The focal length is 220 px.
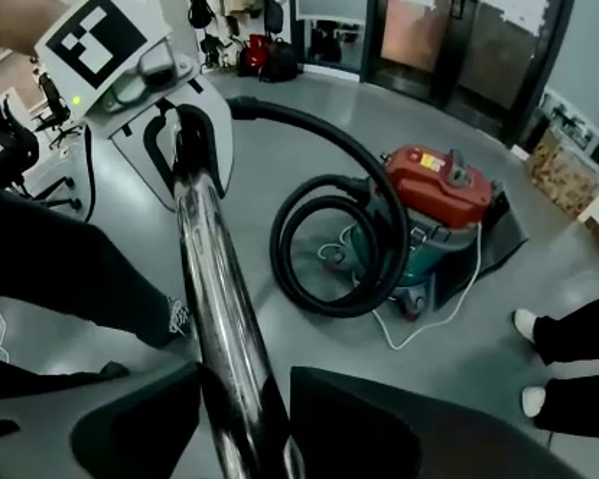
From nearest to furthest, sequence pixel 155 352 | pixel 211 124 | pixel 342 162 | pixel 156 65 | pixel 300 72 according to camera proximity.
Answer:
pixel 156 65
pixel 211 124
pixel 155 352
pixel 342 162
pixel 300 72

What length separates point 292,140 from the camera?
137.3cm

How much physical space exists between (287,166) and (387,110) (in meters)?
1.36

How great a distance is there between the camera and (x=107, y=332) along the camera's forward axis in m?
0.55

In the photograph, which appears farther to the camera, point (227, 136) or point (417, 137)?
point (417, 137)

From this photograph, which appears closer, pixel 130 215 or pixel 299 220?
pixel 299 220

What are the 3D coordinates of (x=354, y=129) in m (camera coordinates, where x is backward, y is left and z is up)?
(-1.559, -0.419, 0.797)

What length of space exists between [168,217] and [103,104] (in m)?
0.92

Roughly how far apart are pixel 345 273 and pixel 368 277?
0.18 meters

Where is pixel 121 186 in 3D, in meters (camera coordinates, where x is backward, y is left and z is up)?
(-1.028, 1.037, 0.349)

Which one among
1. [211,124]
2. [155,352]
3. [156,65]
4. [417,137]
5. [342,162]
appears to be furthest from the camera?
[417,137]

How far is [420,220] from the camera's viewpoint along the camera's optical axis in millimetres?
502

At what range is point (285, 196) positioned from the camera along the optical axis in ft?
3.40

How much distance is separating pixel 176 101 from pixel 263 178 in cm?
98.7

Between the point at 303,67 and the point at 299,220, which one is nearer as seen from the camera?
the point at 299,220

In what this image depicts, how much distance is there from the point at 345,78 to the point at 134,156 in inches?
119.32

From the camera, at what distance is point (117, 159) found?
3.970ft

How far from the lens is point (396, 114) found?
184.1cm

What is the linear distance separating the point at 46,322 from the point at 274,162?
141.0cm

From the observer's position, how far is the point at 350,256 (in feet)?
2.41

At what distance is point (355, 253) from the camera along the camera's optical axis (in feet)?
2.40

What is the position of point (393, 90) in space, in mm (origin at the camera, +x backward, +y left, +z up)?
(-2262, -1117, 1666)

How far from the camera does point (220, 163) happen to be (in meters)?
0.19
